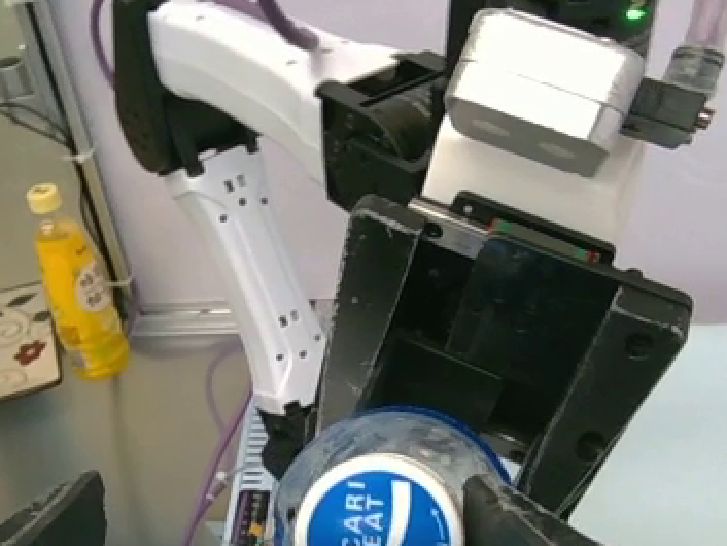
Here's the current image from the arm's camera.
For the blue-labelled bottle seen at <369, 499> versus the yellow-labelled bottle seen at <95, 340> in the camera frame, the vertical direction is down.
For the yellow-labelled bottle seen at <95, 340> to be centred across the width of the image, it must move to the right.
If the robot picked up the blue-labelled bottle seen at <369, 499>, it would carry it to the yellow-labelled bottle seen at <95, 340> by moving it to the left in the frame.
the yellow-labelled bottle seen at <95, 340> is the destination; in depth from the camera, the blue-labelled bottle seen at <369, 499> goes farther
